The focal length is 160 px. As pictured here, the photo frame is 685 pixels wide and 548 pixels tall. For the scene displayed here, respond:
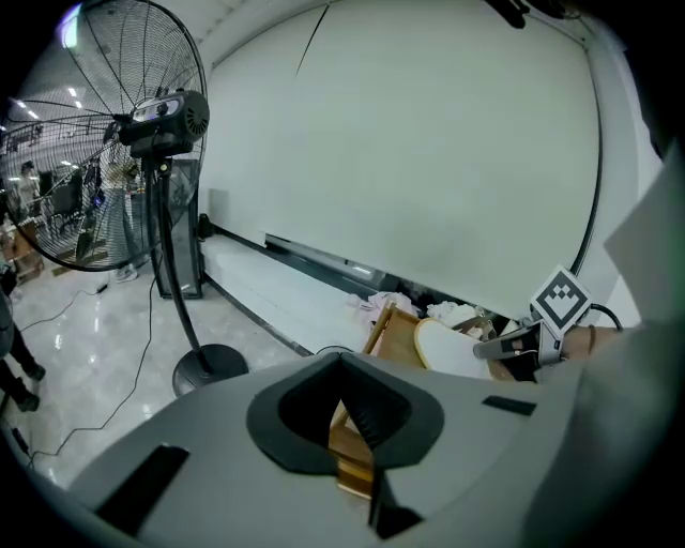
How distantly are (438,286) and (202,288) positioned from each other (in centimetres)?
178.6

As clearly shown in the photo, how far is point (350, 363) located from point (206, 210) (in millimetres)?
1950

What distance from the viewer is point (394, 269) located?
737mm

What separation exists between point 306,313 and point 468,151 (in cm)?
104.1

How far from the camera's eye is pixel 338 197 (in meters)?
0.727

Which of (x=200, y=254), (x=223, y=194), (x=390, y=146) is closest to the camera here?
(x=390, y=146)

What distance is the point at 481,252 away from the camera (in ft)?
1.830

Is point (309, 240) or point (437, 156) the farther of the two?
point (309, 240)

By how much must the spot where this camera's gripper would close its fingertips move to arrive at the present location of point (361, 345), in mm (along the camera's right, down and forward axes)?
(97, 261, 583)

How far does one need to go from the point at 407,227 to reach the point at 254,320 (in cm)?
111.7

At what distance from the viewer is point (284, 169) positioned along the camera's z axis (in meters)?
0.799

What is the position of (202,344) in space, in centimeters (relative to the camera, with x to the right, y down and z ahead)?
(-84.1, 42.5, 78.5)

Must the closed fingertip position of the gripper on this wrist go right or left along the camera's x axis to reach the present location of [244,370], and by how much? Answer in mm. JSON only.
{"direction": "left", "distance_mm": 485}

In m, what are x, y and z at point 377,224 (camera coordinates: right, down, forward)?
(0.177, -0.234, 0.697)

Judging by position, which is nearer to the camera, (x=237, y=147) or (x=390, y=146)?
(x=390, y=146)

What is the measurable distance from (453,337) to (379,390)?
0.904ft

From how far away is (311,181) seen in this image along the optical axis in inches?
29.67

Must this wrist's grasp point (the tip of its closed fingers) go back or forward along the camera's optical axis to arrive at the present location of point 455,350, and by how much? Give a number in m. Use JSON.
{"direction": "forward", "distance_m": 0.122}

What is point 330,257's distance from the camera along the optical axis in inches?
44.68

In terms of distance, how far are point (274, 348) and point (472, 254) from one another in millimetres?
1168

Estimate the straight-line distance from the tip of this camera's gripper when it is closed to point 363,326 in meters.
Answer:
0.636

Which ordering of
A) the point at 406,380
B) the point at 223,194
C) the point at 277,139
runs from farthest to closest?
the point at 223,194
the point at 277,139
the point at 406,380

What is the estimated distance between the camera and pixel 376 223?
697 millimetres

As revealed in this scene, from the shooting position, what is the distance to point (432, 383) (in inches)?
2.48

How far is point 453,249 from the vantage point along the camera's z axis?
606 mm

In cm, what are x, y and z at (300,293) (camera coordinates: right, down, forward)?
(-21.4, 10.1, 89.4)

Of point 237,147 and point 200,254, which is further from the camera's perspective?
point 200,254
